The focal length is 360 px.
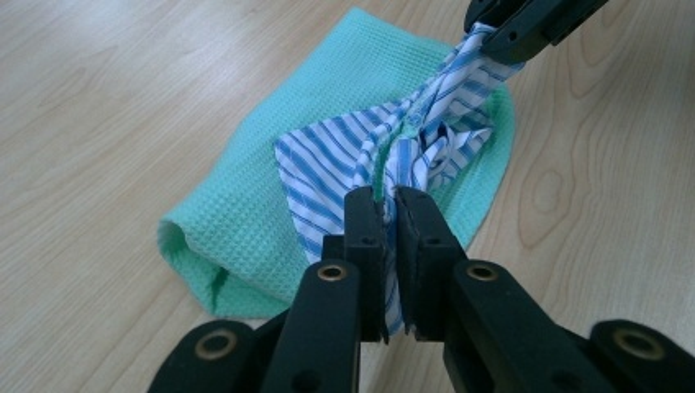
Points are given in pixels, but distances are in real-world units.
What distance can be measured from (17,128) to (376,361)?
0.782ft

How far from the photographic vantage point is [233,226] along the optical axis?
5.27 inches

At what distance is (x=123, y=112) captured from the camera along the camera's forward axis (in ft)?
0.680

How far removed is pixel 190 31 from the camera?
0.241 m

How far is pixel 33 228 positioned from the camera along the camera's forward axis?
0.565 ft

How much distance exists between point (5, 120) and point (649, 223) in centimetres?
34.4

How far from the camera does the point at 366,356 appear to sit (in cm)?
13.7

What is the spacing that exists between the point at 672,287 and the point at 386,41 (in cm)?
17.5

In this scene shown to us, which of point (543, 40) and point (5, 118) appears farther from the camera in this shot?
point (5, 118)

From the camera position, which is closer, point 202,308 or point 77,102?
point 202,308

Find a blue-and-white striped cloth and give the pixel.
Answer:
(369, 154)

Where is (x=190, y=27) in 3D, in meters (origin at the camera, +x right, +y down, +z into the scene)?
(-0.108, -0.117, 0.243)

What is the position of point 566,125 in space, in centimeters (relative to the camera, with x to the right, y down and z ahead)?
(11.3, -3.7, 18.3)

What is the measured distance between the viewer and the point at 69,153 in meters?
0.194

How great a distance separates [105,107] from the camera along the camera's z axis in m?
0.210

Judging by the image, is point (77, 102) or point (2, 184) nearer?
point (2, 184)

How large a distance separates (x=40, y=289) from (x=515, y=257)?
0.209 meters

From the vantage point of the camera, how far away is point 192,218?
0.117m

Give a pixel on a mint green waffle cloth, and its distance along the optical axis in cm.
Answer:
(263, 197), 13.8 cm
